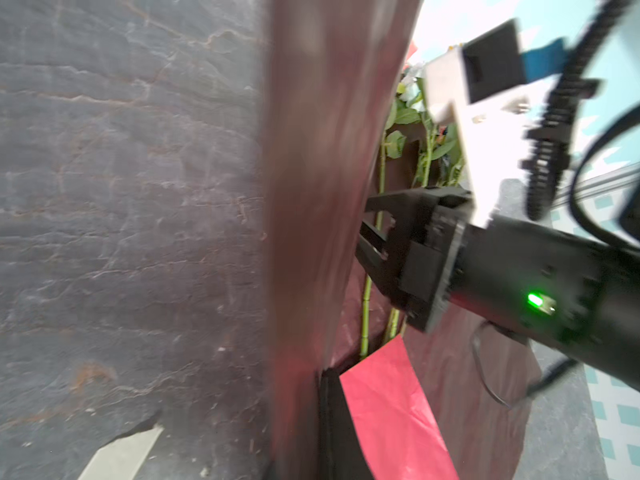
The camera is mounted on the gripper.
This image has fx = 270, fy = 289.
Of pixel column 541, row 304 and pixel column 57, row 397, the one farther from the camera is pixel column 57, row 397.
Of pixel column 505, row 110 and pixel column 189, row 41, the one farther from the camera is pixel column 189, row 41.
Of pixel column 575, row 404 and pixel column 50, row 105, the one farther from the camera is pixel column 575, row 404.
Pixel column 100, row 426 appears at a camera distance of 15.6 cm.
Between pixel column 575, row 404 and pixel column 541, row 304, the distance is 56.6 cm.
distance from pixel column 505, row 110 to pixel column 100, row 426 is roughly 27.4 cm
